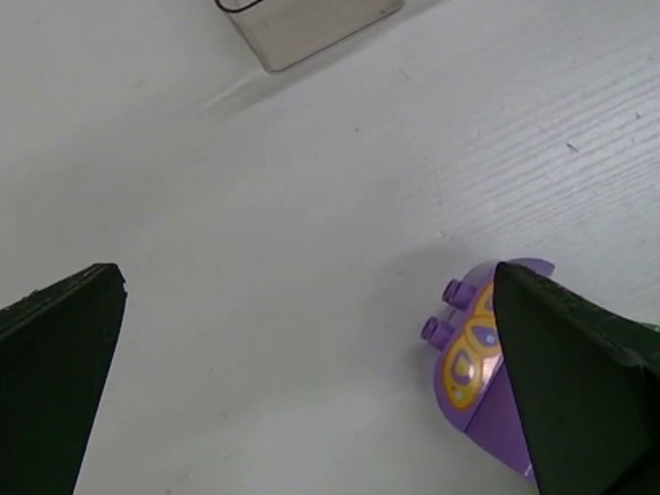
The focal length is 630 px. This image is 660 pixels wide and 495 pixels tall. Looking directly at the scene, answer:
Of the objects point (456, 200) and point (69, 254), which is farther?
point (69, 254)

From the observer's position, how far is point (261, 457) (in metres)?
0.27

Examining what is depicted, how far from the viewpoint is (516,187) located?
0.864 ft

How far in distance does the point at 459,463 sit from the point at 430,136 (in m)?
0.14

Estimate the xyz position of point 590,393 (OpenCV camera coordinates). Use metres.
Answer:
(0.040, 0.023, 0.098)

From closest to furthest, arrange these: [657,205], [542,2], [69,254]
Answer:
[657,205] < [542,2] < [69,254]

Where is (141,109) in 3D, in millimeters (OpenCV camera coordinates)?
(-94, -69, 306)

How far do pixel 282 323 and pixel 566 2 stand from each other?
19.0 cm

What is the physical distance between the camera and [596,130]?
26.0 cm

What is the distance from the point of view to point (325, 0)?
25.3 centimetres

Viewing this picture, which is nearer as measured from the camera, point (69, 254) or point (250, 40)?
point (250, 40)

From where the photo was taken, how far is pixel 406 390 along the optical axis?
10.25 inches

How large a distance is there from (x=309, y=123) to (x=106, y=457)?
17.5 centimetres

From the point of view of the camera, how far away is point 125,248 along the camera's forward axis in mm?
296

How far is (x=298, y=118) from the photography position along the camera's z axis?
0.29 metres

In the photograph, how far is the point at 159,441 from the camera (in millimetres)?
278

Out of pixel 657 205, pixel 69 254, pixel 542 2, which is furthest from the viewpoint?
pixel 69 254

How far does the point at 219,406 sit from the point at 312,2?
0.577 ft

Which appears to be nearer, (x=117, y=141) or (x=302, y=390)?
(x=302, y=390)

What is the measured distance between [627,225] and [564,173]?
0.106ft

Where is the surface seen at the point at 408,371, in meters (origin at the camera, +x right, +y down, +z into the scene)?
(0.032, 0.051, 0.261)

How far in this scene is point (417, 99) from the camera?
10.96 inches

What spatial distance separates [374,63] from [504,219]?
0.306 feet
